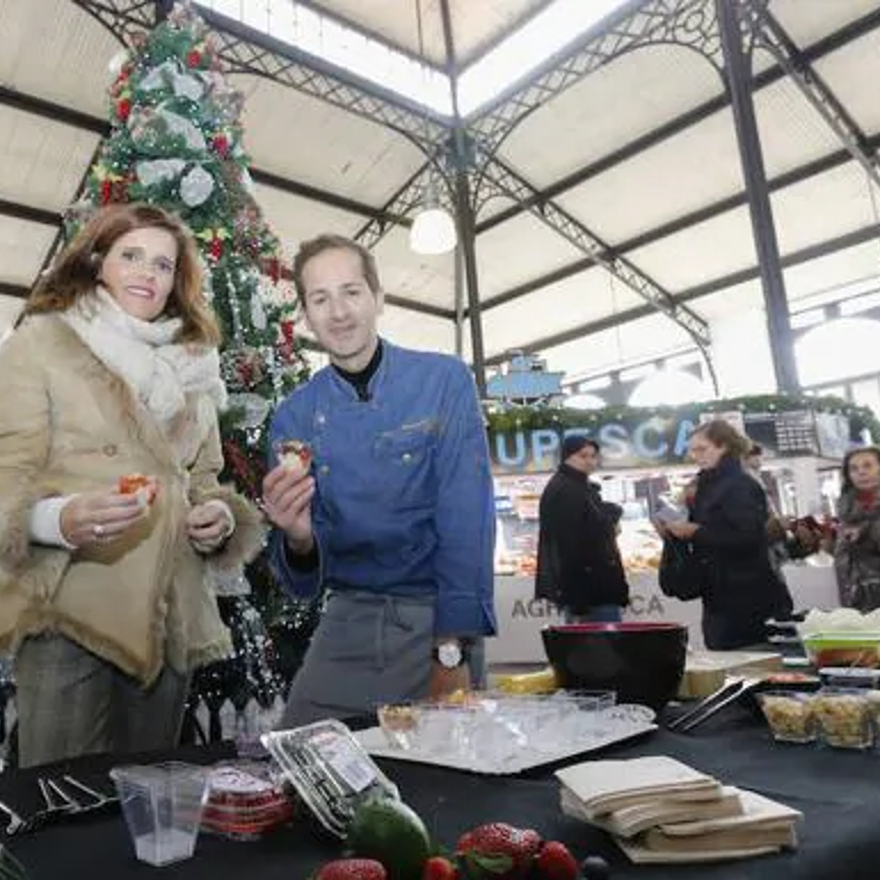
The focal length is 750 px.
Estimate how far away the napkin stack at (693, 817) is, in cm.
59.0
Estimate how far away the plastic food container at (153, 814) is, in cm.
65.3
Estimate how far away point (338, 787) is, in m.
0.700
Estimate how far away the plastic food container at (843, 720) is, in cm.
92.3
